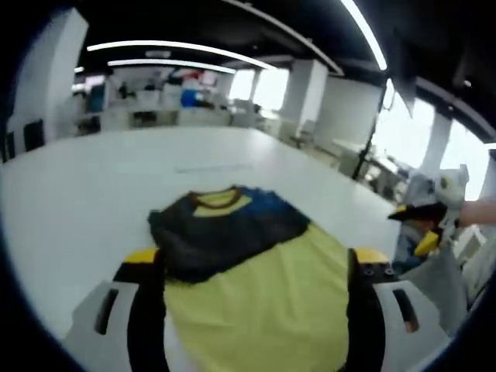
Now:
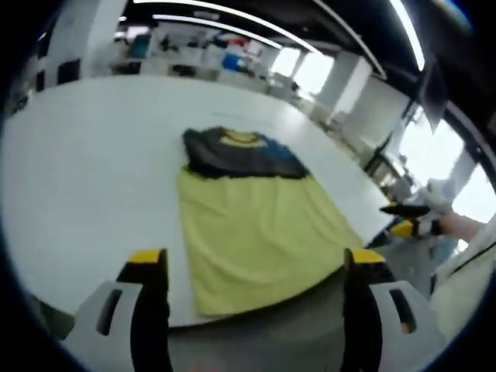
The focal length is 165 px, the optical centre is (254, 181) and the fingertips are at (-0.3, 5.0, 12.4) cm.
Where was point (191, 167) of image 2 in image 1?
[171, 274]
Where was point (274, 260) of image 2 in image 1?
[304, 354]
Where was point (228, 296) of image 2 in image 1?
out of view
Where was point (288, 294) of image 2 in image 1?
out of view
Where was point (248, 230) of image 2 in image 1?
[267, 333]
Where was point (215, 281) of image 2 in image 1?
out of view
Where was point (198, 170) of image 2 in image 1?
[181, 276]
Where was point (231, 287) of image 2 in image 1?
out of view
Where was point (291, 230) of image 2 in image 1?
[315, 308]
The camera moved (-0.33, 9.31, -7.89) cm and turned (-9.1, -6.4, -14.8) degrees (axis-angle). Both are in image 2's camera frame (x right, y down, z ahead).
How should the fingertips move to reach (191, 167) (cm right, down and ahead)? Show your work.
Match in image 1: (171, 274)
Lens distortion: too large to triangulate
Depth by eye ≈ 29.4 cm
Right of the camera ≈ -11.8 cm
Down from the camera ≈ -2.6 cm
Offset = (right, down, depth) − fingertips = (-11.8, -2.6, 29.4) − (-0.3, 5.0, 12.4) = (-11.5, -7.6, 17.0) cm
If I closed now, would that point be between the fingertips? no
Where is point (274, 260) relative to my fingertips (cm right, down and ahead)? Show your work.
Match in image 1: (304, 354)
Lens distortion: too large to triangulate
Depth by eye ≈ 22.7 cm
Right of the camera ≈ 3.0 cm
Down from the camera ≈ 11.8 cm
Offset = (right, down, depth) − fingertips = (3.0, 11.8, 22.7) − (-0.3, 5.0, 12.4) = (3.3, 6.8, 10.3) cm
If I closed now, would that point be between the fingertips? no
